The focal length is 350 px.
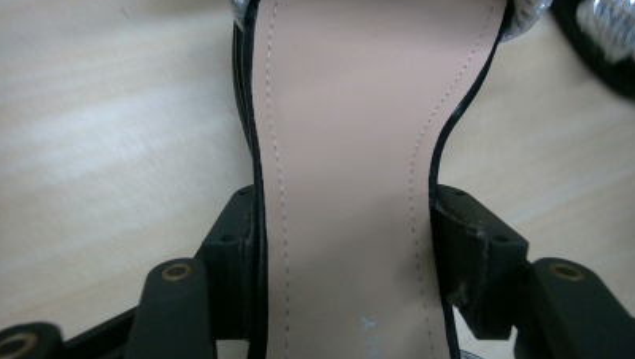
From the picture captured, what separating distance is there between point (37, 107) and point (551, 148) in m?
0.213

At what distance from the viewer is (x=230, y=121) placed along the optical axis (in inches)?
5.21

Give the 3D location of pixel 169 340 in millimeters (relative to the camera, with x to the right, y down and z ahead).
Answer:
(-22, 24, 50)

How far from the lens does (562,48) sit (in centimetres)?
16.8

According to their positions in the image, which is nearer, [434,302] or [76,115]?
[434,302]

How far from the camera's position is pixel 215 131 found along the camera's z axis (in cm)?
13.1

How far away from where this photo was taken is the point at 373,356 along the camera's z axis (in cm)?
7.5

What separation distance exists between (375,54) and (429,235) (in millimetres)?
46

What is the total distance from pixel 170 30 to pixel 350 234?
0.348ft

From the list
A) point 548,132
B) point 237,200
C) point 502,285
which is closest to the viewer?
point 502,285

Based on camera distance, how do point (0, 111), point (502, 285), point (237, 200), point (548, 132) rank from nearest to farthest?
1. point (502, 285)
2. point (237, 200)
3. point (0, 111)
4. point (548, 132)

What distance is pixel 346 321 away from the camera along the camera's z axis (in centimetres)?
7.7

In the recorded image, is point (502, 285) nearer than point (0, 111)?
Yes

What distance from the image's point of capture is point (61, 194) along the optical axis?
0.118 meters

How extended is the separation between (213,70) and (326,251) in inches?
3.52

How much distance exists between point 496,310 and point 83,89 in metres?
0.143

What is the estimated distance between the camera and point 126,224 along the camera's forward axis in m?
0.121

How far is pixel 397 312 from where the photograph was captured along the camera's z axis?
7.7 cm

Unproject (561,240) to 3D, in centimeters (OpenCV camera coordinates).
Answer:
(11.4, 2.9, 15.8)

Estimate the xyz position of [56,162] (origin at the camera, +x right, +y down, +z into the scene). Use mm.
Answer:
(-90, -6, 119)

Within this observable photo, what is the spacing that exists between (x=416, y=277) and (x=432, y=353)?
1.6 centimetres

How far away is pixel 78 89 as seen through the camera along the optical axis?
12.2 cm

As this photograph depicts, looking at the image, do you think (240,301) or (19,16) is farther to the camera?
(19,16)
